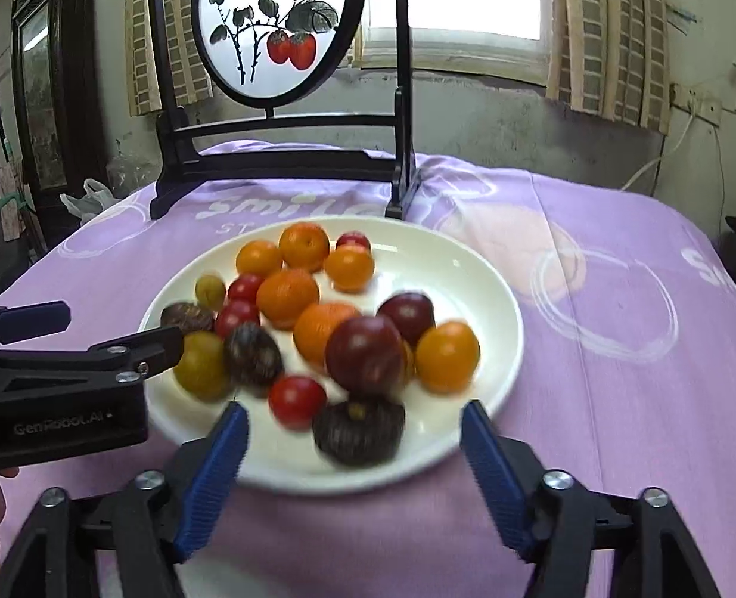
> Which lies at the greater depth: the surface at (388,468) or the surface at (419,110)?
the surface at (419,110)
> I need the actual distance from the surface at (319,440) to the surface at (388,468), not the on-screen one.
0.036 metres
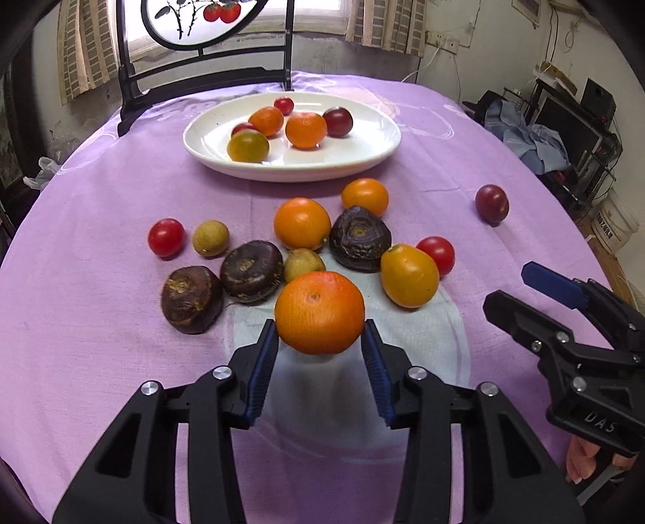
> Which lies at the greater depth: the surface at (485,385) or the surface at (308,311)?
the surface at (308,311)
> I need the actual distance from the surface at (210,413) to the surface at (444,169), not the on-screen one.
0.332 metres
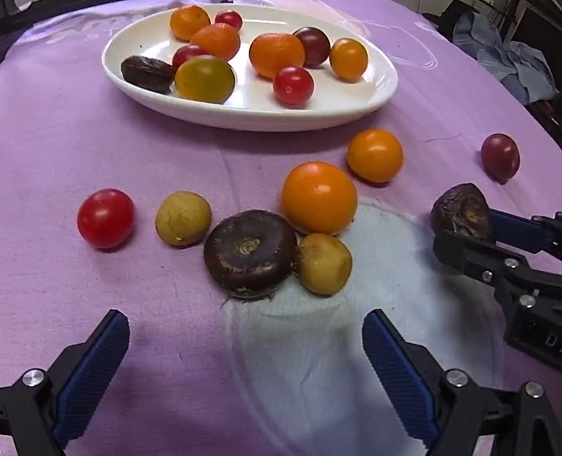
> Which lies at the greater depth: the surface at (292,253) or the surface at (60,392)?
the surface at (292,253)
> I need the actual distance from the surface at (403,172) to the surface at (372,451), not the on-screen one.
0.179 metres
